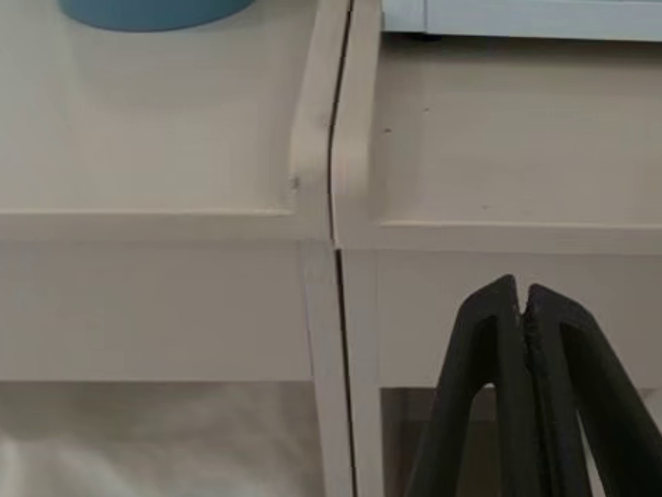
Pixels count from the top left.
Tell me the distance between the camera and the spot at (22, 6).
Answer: The camera is separated from the spot at (22, 6) by 58.2 cm.
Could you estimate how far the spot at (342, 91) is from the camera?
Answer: The spot at (342, 91) appears at a camera distance of 41.6 cm.
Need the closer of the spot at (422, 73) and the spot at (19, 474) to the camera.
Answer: For the spot at (422, 73) versus the spot at (19, 474), closer to the camera is the spot at (422, 73).
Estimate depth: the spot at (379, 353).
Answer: The distance between the lens and the spot at (379, 353) is 44.3 cm.
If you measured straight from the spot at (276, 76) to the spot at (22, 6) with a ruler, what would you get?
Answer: The spot at (276, 76) and the spot at (22, 6) are 18.3 cm apart.
